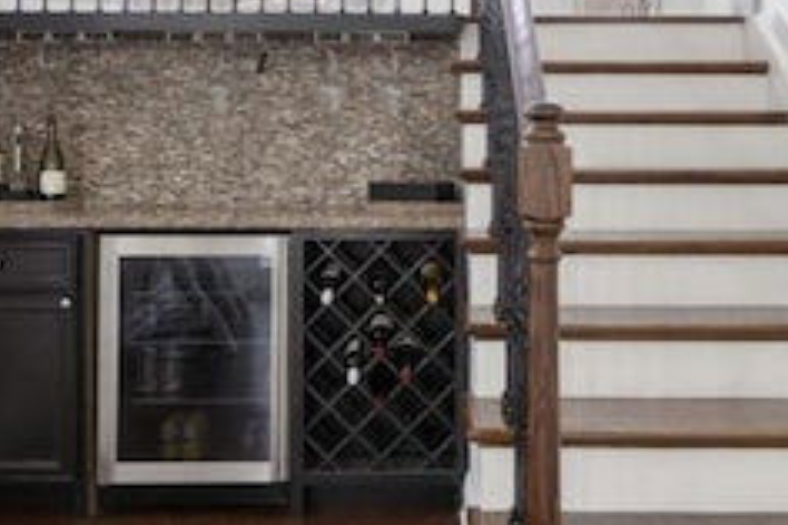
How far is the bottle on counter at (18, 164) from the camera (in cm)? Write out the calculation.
Edge pixels: (17, 119), (21, 199)
Physical size: about 29.9 cm
Apparent size = sqrt((21 - 17)^2 + (199 - 119)^2) = 80 px
Focal length: about 1110 px
Depth = focal length * physical size / apparent size = 1110 * 29.9 / 80 = 414.9 cm
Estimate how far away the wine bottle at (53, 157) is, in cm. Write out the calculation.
Edge pixels: (55, 115), (49, 200)
Physical size: about 31.3 cm
Apparent size = sqrt((55 - 49)^2 + (200 - 115)^2) = 85 px
Depth = focal length * physical size / apparent size = 1110 * 31.3 / 85 = 408.7 cm
